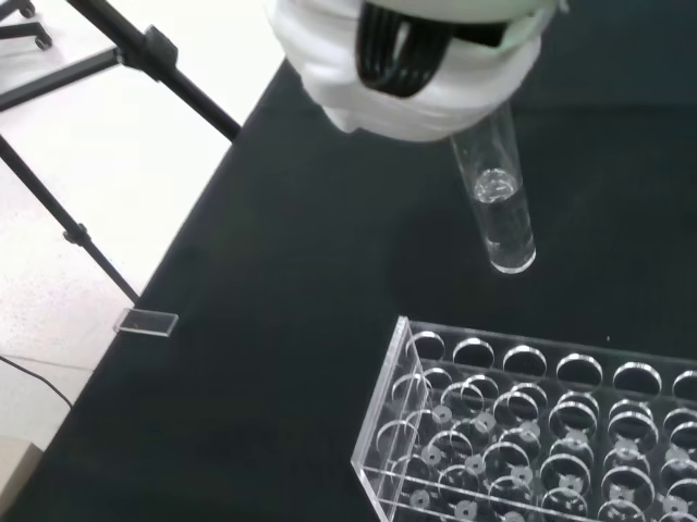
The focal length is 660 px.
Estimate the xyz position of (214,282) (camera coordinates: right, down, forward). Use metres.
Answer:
(-0.103, 0.015, 0.499)

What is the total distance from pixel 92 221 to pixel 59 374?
44.0 cm

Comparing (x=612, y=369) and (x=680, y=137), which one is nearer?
(x=612, y=369)

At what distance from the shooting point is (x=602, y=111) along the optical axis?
0.525 metres

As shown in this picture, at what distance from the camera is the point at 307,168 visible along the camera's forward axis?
56.4 centimetres

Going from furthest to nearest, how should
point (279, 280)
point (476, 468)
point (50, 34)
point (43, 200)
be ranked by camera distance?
point (50, 34), point (43, 200), point (279, 280), point (476, 468)

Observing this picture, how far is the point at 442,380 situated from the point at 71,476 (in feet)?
0.777

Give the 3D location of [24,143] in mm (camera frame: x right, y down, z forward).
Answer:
(-955, -349, 1961)

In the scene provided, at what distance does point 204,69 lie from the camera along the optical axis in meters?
2.003

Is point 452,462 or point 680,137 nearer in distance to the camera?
point 452,462

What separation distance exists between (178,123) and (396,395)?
5.429 ft

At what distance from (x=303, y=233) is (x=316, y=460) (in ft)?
0.616

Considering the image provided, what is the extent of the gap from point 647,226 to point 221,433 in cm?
30.5

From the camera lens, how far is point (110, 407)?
1.457ft

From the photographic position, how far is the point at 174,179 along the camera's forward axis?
1686mm

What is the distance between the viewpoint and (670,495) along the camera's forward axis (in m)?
0.329

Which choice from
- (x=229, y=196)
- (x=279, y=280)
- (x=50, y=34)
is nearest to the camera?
(x=279, y=280)

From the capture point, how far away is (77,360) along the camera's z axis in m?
1.380

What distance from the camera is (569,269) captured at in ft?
1.424

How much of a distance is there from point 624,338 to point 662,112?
21.1 cm

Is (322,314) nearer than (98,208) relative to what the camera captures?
Yes

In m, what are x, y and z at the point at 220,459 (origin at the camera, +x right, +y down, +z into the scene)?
(-0.078, 0.119, 0.400)

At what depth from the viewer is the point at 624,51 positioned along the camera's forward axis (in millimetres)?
570
